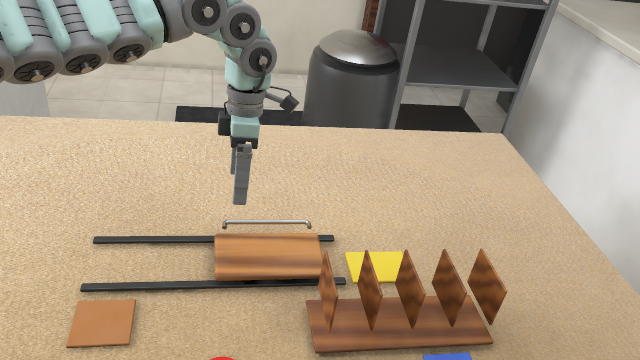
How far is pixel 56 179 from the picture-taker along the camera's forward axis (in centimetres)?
123.8

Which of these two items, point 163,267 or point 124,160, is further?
point 124,160

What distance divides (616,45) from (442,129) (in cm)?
80.9

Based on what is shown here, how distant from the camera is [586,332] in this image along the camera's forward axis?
106.4cm

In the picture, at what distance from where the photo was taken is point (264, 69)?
884 mm

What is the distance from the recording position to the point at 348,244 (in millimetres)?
1187

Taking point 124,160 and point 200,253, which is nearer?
point 200,253

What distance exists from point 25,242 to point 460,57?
2072mm

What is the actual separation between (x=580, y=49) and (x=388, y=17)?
1.325 metres

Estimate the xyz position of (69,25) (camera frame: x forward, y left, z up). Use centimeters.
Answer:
(71.3, 33.3, 20.5)

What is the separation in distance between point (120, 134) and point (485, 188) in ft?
3.242

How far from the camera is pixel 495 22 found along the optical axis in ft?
11.650

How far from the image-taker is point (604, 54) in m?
2.255

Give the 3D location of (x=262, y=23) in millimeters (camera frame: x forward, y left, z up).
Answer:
(3411, 365, 994)

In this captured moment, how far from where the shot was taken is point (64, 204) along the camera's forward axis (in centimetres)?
117.1

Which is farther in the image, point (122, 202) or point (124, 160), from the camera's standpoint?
point (124, 160)

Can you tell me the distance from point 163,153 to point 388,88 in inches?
45.45

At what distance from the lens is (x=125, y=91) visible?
3135 millimetres

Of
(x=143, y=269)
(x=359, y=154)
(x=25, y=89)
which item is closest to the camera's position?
(x=143, y=269)

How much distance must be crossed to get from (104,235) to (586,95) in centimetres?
210.0

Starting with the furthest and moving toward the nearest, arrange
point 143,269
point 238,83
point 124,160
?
point 124,160 → point 143,269 → point 238,83

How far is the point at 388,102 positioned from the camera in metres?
2.309

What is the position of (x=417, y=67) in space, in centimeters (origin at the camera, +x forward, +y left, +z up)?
(237.8, -43.2, 49.8)
